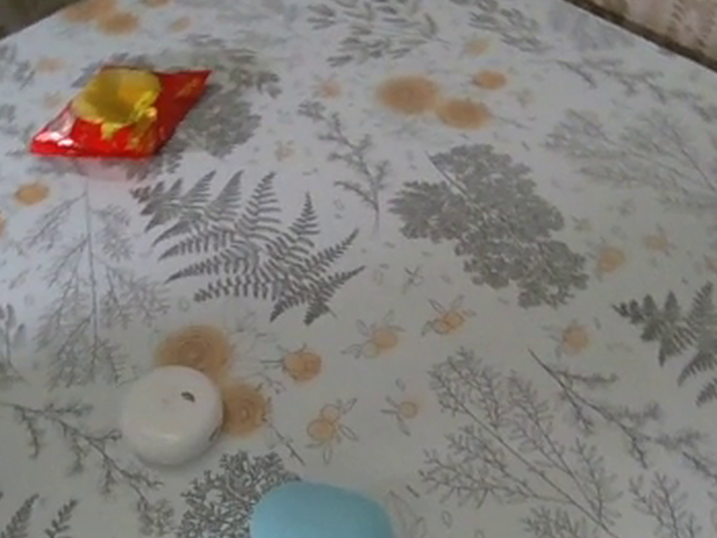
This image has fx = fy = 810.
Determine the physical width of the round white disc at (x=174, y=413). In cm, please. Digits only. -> 4.8
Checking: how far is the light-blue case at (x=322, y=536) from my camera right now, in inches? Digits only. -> 12.8
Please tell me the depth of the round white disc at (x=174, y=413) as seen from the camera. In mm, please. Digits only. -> 373
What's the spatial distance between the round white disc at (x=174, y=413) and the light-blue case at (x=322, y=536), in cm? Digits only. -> 9.4
